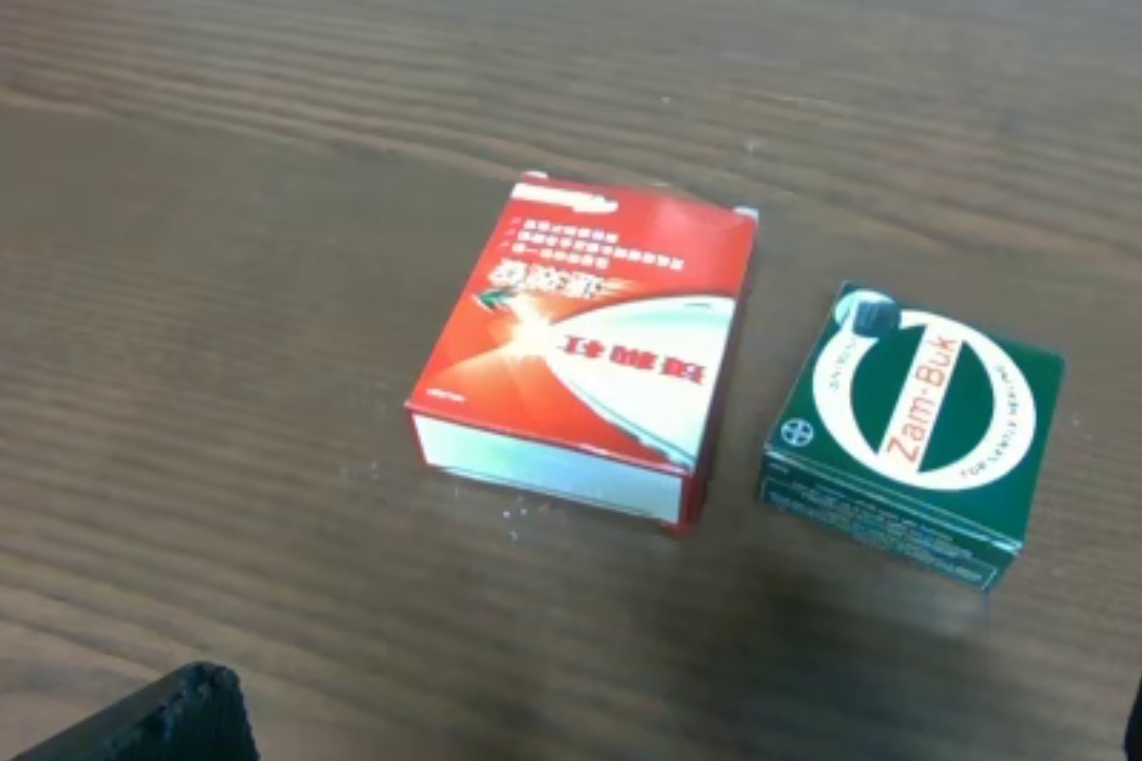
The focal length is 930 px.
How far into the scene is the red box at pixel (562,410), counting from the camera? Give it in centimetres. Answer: Roughly 22.1 centimetres.
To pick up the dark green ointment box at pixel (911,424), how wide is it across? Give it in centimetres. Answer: Around 6.1 centimetres across.
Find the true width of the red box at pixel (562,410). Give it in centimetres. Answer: I'd say 6.9 centimetres.
